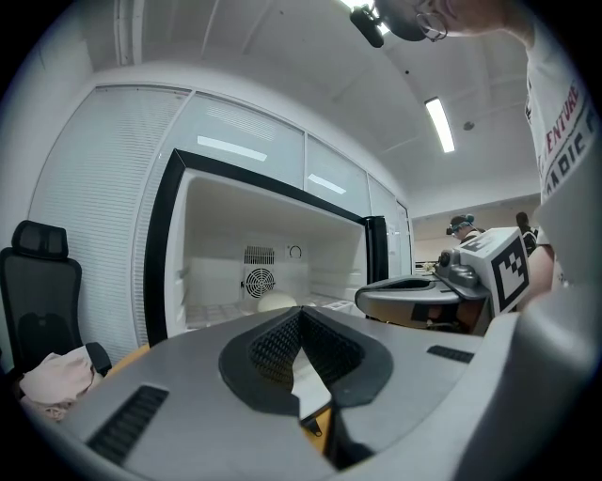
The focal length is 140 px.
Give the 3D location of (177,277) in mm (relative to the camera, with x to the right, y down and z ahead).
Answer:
(-127, 41, 117)

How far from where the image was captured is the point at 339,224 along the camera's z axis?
0.296m

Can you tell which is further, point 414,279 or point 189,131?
point 189,131

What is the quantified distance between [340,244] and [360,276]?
3.90 inches

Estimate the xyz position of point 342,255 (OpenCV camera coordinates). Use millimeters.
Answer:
(113, 45, 365)

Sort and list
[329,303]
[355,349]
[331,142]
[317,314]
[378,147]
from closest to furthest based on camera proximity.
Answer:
[355,349] < [317,314] < [329,303] < [331,142] < [378,147]

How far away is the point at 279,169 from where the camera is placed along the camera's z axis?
102.2 centimetres

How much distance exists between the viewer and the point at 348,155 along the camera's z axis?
5.316 ft

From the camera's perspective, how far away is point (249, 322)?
0.078 m

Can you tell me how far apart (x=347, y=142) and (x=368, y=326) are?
223.3cm

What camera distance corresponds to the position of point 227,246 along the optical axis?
0.317m

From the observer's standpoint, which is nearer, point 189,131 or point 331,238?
point 331,238

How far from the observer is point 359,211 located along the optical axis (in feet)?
5.160

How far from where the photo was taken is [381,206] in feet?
6.522

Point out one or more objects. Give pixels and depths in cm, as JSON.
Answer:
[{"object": "plate", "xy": [276, 303], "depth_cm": 22.0}]

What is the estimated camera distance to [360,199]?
1635mm

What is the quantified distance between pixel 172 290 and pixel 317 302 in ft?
1.046

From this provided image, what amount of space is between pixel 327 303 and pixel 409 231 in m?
3.554
